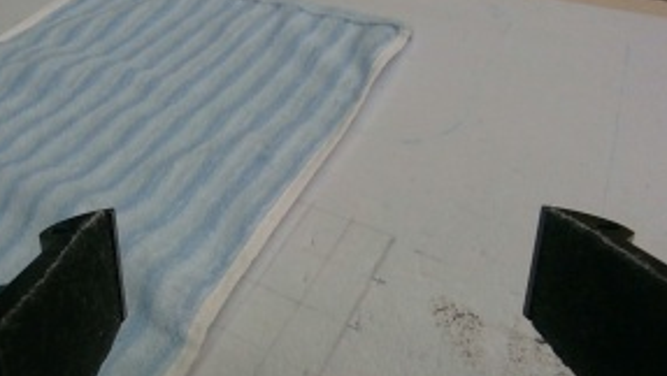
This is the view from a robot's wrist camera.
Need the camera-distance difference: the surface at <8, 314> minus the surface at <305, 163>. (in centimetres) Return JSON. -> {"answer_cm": -18.9}
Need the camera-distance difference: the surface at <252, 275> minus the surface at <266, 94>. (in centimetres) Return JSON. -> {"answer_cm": -9.1}
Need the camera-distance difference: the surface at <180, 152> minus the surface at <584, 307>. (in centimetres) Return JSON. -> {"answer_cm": 16.3}
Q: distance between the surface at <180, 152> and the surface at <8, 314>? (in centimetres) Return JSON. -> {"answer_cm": 19.8}
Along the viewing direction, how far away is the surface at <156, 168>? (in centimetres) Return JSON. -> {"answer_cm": 24.3}
